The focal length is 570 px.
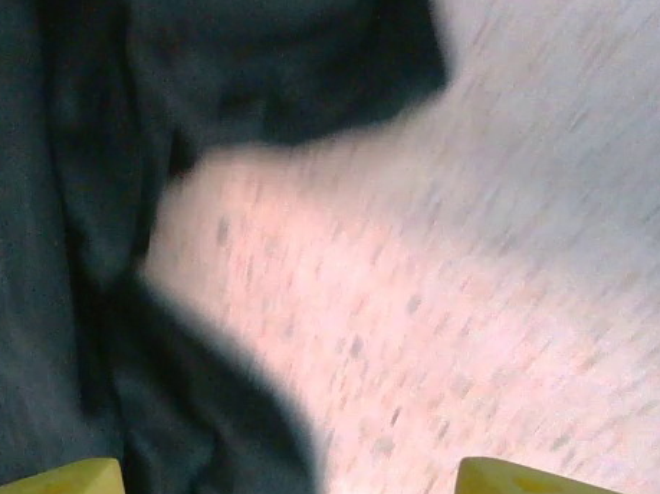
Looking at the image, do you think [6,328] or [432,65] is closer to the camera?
[6,328]

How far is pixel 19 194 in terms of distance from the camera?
0.181 m

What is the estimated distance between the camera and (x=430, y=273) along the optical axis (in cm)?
21.2

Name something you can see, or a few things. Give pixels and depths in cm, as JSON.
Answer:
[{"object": "dark cloth", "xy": [35, 214], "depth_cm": 18.3}]

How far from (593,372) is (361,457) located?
87 mm

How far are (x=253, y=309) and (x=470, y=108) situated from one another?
0.112 metres

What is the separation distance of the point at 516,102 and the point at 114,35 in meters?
0.146

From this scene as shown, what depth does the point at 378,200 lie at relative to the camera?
219 mm

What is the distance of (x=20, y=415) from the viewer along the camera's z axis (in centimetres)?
20.6

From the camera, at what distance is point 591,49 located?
21.1cm

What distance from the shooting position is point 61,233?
0.188 meters

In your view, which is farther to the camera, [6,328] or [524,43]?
[524,43]

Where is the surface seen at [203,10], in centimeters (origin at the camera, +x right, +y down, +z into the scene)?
(-3.9, -7.3, 17.4)

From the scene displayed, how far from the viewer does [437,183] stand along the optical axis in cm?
21.6

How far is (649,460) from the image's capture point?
193 mm

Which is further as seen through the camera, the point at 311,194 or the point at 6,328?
the point at 311,194

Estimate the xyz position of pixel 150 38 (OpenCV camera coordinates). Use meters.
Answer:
(-0.058, -0.068, 0.181)

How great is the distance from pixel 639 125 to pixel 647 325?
0.069 m
